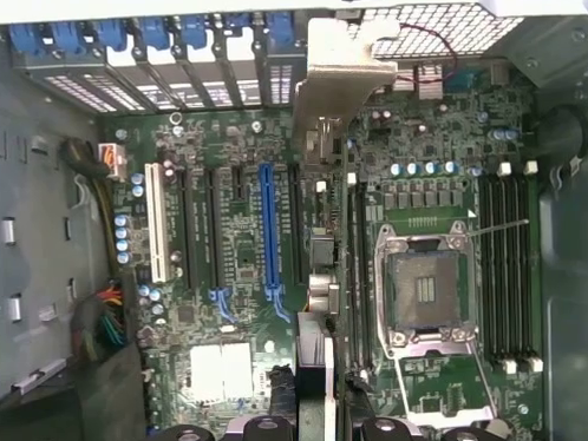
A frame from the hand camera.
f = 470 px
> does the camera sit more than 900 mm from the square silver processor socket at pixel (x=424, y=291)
nope
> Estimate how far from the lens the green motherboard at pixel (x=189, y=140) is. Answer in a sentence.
The depth is 348 mm.
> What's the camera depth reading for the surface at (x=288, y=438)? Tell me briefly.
100 mm, roughly.
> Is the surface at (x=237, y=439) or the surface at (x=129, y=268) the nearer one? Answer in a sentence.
The surface at (x=237, y=439) is nearer.
